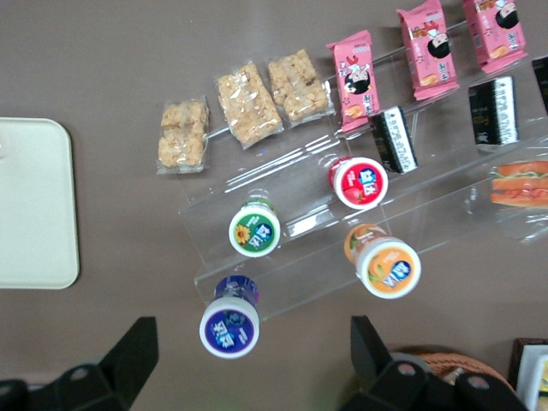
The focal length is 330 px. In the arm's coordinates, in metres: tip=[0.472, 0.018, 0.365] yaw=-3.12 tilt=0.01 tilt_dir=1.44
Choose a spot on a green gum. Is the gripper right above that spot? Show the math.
Green gum: at (255, 232)
Where the gripper would land: (270, 229)
Error right in the picture ≈ -0.016 m
Error up in the picture ≈ -0.004 m
Picture right, in the arm's axes = (cos(yaw), sin(yaw)) = (cos(-3.12), sin(-3.12)) = (-1.000, -0.022)
Picture up, in the arm's axes = (-sin(yaw), cos(yaw)) = (0.022, -1.000)
Move = error right × picture right + error up × picture up = -0.016 × (-1.000, -0.022) + (-0.004) × (0.022, -1.000) = (0.016, 0.004) m
New position = tip + move = (0.472, 0.018) + (0.016, 0.004) = (0.488, 0.022) m
Distance to move = √(0.016² + 0.004²) = 0.016 m
Lined up (within 0.02 m)? 0.016 < 0.02, so yes
